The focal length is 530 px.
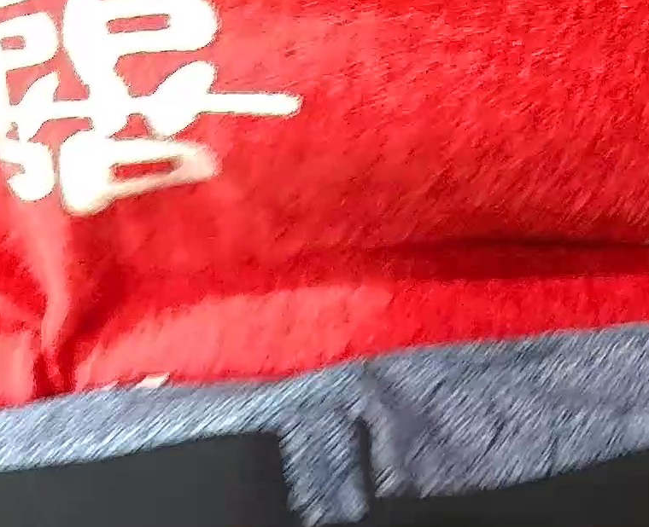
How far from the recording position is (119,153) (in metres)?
0.205

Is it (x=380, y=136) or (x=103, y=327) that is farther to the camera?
(x=103, y=327)

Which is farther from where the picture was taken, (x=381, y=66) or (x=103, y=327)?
(x=103, y=327)

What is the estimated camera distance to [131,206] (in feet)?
0.737

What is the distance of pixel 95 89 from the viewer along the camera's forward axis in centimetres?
19.2

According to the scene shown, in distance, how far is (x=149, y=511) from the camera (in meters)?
0.200

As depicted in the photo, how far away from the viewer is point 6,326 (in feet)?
0.972

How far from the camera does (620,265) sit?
26.5 centimetres

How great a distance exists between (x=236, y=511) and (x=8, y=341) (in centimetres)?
20.7

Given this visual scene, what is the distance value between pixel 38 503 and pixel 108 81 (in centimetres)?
19.2

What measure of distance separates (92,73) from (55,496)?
0.617 ft

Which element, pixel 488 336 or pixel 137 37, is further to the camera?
pixel 488 336

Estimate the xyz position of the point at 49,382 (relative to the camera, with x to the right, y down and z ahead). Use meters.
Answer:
(-0.168, 0.060, 0.280)

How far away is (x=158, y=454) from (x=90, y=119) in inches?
5.74

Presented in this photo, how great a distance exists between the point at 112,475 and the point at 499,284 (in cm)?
21.5

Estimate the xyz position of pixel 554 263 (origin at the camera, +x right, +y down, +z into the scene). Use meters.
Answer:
(0.125, -0.003, 0.270)

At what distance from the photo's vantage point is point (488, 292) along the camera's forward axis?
0.873ft

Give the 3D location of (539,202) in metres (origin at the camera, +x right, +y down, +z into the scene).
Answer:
(0.093, -0.030, 0.220)

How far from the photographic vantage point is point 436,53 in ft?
0.586

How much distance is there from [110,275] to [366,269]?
0.443 ft

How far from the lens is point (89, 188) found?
21.6cm
